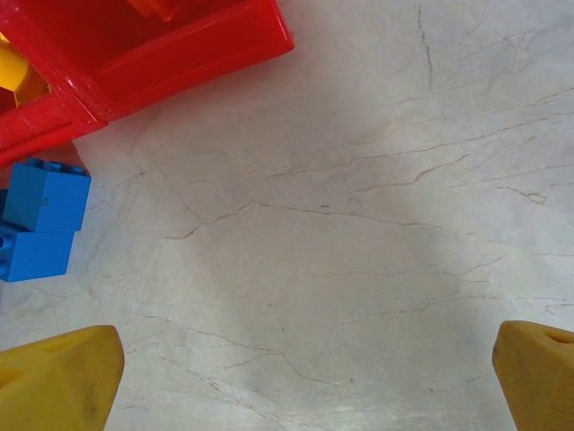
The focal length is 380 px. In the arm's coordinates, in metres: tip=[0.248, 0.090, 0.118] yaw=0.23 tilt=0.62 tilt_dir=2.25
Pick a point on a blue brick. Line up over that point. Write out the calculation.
Blue brick: at (48, 191)
Where the gripper would land: (367, 288)
Gap right in the picture ≈ -0.190 m
Gap up in the picture ≈ 0.057 m
Picture right, in the arm's axes = (cos(yaw), sin(yaw)) = (cos(0.23), sin(0.23)) = (0.974, 0.228)
Picture up, in the arm's axes = (-sin(yaw), cos(yaw)) = (-0.228, 0.974)
Move = gap right * picture right + gap up * picture up = -0.190 * (0.974, 0.228) + 0.057 * (-0.228, 0.974) = (-0.198, 0.012) m
New position = tip + move = (0.248, 0.090) + (-0.198, 0.012) = (0.050, 0.102) m
Distance to move = sqrt((-0.198)^2 + 0.012^2) = 0.198 m
Lined up before the move (within 0.02 m)? 0.198 >= 0.02, so no
